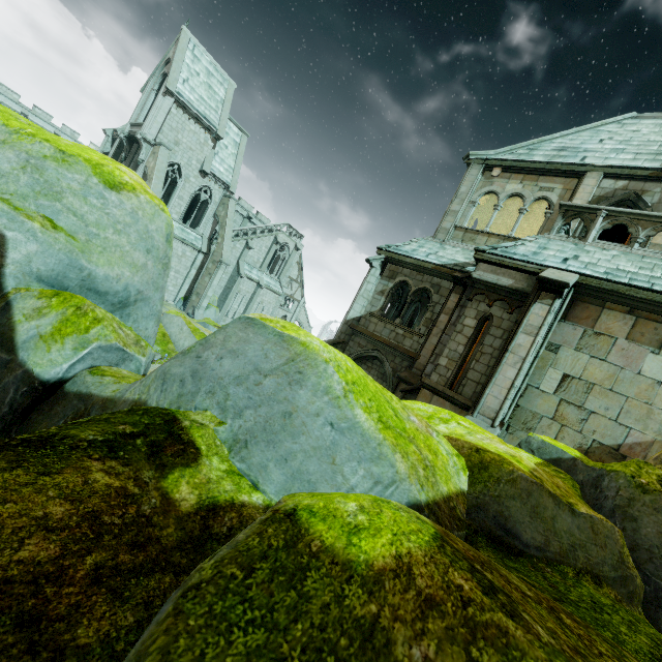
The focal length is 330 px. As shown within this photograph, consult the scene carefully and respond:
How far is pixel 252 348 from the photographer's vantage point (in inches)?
92.4

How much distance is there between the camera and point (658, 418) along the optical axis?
7234 mm

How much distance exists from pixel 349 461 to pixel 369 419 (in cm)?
29

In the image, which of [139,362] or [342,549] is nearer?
[342,549]

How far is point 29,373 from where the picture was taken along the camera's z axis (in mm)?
2598

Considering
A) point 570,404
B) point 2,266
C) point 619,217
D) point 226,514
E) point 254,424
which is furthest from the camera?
point 619,217

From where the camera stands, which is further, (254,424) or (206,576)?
(254,424)

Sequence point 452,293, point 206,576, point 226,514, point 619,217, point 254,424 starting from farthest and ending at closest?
point 452,293 → point 619,217 → point 254,424 → point 226,514 → point 206,576

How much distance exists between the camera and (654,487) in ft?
13.6

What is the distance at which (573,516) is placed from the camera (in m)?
3.10

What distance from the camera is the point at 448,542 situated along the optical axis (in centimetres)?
113

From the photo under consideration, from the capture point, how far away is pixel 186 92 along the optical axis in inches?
1053

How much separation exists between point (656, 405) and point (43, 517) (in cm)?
1028

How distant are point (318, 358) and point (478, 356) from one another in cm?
855

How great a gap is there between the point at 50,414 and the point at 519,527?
398 centimetres

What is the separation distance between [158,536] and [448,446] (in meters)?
2.06

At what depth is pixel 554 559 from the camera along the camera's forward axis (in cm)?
289

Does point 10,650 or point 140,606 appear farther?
point 140,606

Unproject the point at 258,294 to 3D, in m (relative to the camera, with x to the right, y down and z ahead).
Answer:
(-8.52, -4.29, 38.69)

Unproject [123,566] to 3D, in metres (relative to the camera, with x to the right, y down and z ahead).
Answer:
(-0.70, 0.79, 1.11)

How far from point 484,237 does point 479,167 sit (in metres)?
3.41

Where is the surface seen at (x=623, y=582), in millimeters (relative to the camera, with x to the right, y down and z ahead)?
(2662, 2295, 3016)

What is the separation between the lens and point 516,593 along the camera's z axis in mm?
1135
